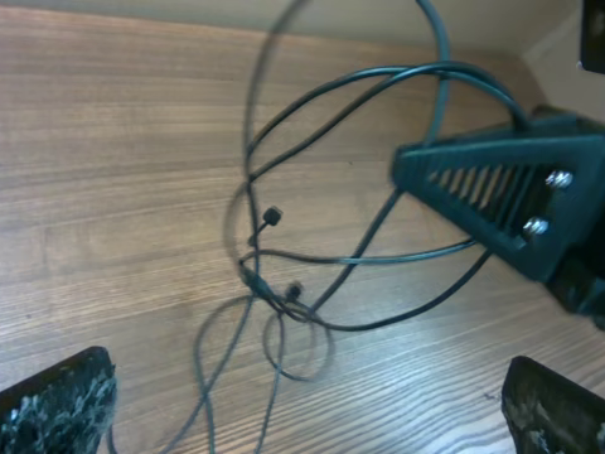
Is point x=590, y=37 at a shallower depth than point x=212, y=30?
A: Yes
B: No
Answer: A
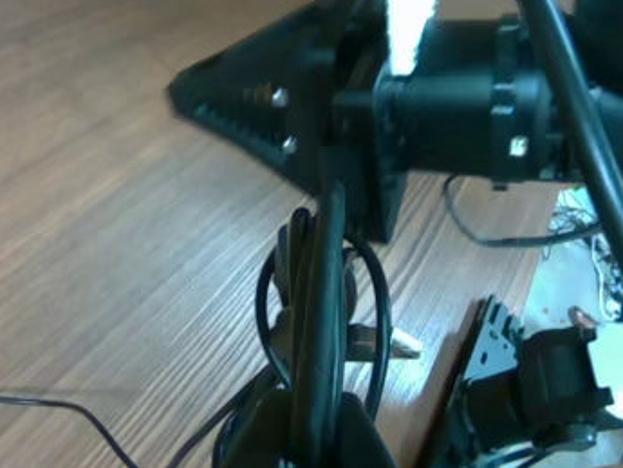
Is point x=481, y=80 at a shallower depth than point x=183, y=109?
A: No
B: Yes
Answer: B
